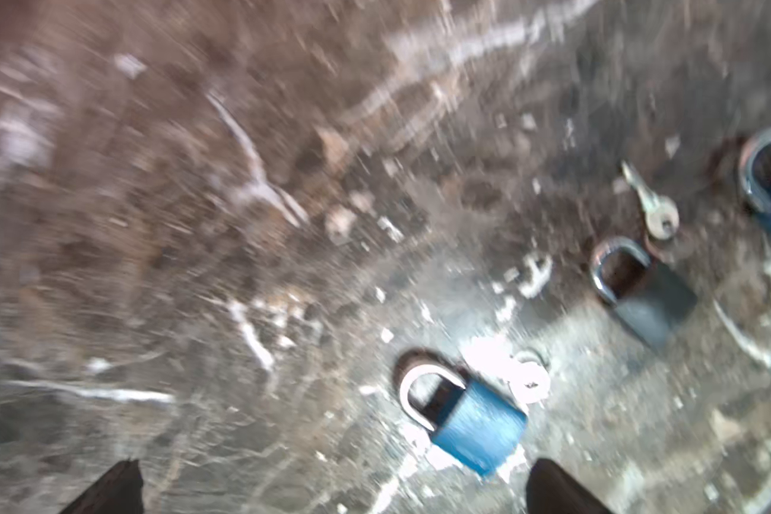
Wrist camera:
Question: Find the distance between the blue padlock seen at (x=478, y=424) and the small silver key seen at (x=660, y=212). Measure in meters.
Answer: ~0.131 meters.

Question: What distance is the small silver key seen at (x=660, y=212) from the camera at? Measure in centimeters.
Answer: ~19.4 centimeters.

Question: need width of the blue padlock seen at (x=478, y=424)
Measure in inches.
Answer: ~1.4 inches.

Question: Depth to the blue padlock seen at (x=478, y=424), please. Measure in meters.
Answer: ~0.196 meters.

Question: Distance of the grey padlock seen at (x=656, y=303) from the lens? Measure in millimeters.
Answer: ~188 millimeters.

